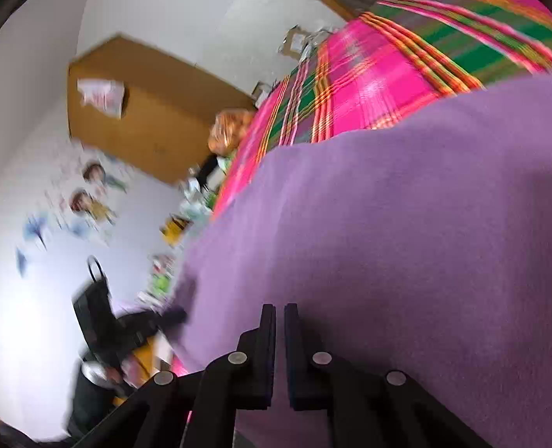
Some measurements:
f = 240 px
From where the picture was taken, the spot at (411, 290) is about 8.4 centimetres away.
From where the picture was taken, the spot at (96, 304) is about 23.3 centimetres away.
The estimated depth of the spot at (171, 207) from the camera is 190.1 centimetres.
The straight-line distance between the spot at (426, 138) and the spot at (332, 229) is 7.6 centimetres.
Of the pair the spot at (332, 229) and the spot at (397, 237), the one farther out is the spot at (332, 229).
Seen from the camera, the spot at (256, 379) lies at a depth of 6.6 centimetres.
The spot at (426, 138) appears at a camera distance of 10.0 centimetres.
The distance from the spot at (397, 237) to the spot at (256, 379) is 8.3 centimetres.
